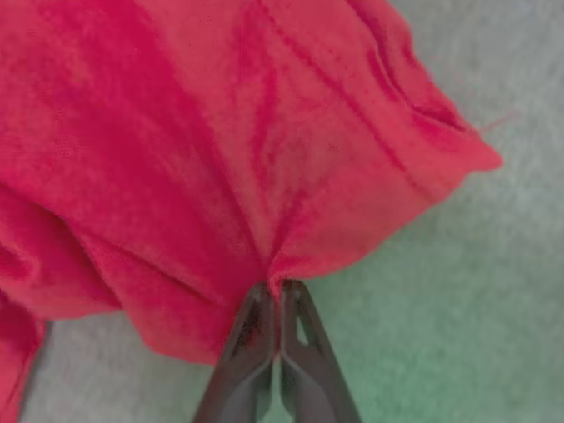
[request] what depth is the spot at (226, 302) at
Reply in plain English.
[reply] The spot at (226, 302) sits about 100 millimeters away.
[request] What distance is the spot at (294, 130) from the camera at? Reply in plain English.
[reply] I'd estimate 102 millimeters.
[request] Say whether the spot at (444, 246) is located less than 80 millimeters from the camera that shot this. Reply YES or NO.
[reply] NO.
